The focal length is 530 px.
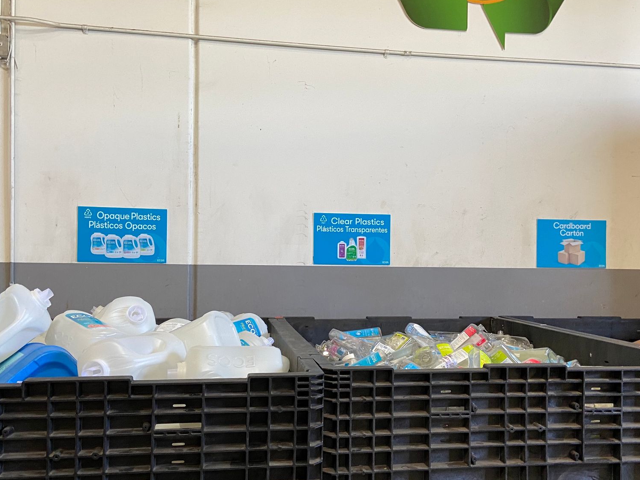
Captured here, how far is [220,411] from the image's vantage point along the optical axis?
1.04 metres

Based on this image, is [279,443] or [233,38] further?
[233,38]

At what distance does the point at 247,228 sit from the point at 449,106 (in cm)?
123

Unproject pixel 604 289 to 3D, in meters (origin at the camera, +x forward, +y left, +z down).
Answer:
(2.87, -1.57, 0.27)

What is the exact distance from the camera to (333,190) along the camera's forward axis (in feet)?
8.87

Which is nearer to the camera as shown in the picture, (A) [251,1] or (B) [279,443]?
(B) [279,443]

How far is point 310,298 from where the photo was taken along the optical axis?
2682 millimetres

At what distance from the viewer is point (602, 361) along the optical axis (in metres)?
1.53

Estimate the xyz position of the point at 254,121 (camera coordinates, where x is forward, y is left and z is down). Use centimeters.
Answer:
(264, 33, -59)

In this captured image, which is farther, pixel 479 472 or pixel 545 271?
pixel 545 271

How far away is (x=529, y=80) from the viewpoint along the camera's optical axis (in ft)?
9.18

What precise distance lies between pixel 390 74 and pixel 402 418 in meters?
2.02

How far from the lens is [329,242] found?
8.84ft

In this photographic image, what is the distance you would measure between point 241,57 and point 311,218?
0.87 meters

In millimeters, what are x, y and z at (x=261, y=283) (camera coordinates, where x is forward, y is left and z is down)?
(2656, 290, 218)

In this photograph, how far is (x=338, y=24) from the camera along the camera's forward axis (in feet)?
8.82

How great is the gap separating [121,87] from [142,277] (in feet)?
3.01

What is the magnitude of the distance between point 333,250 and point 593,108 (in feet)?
5.39

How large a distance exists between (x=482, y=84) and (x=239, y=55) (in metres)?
1.28

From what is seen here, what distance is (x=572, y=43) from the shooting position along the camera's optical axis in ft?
9.28

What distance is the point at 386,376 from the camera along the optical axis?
1140 mm
